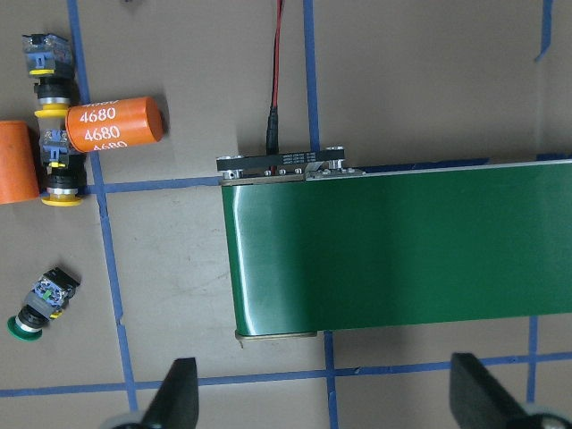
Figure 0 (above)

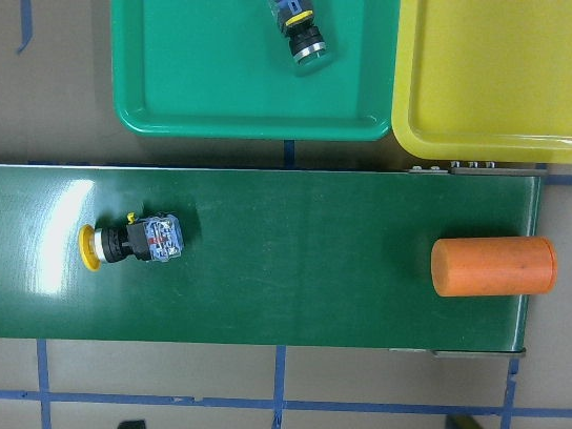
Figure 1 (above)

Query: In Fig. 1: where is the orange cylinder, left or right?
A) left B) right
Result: B
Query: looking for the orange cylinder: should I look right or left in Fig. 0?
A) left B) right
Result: A
